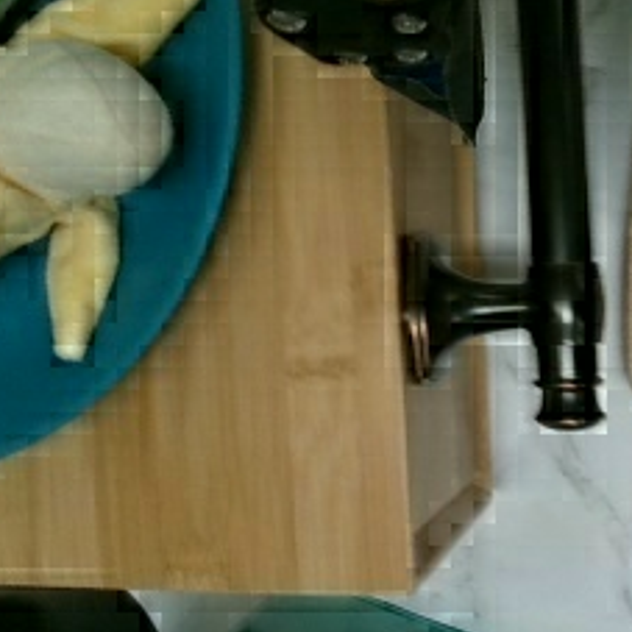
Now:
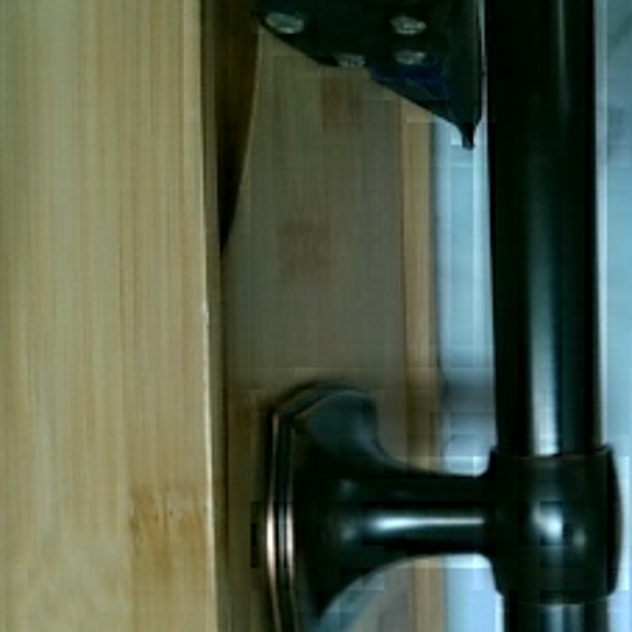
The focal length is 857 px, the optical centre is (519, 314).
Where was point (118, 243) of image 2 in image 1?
[338, 136]
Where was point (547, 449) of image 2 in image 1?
[560, 260]
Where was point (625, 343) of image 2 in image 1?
[602, 227]
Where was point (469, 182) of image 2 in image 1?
[495, 121]
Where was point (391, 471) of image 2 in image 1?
[470, 281]
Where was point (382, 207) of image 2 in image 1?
[444, 135]
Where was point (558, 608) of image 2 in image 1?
[567, 346]
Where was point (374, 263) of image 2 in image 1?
[442, 170]
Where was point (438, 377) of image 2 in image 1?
[478, 253]
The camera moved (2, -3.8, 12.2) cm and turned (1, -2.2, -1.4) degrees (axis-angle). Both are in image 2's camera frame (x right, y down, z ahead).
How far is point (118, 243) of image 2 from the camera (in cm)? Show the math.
In image 1: (338, 136)
Lens distortion: small
With the camera's turn undone = (338, 136) rotated by (-1, 2.2, 1.4) degrees = (377, 149)
Disparity in x = 377 - 118 = 259 px
Pixels from centre = 377 - 519 = -142 px
Depth = (focal length × move right - pixels from centre × move ahead) / disparity = (857 × 2 - (-142) × 12.2) / 259 = (1714 - (-1732.4)) / 259 = 3446.4 / 259 = 13.3 cm
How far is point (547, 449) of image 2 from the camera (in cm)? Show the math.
In image 1: (560, 260)
Lens distortion: small
With the camera's turn undone = (560, 260) rotated by (-1, 2.2, 1.4) degrees = (594, 276)
Disparity in y = 276 - 449 = -173 px
Pixels from centre = 276 - 314 = -38 px
Depth = (focal length × move down - pixels from centre × move ahead) / disparity = (857 × (-3.8) - (-38) × 12.2) / (-173) = (-3256.6 - (-463.6)) / (-173) = -2793 / (-173) = 16.1 cm
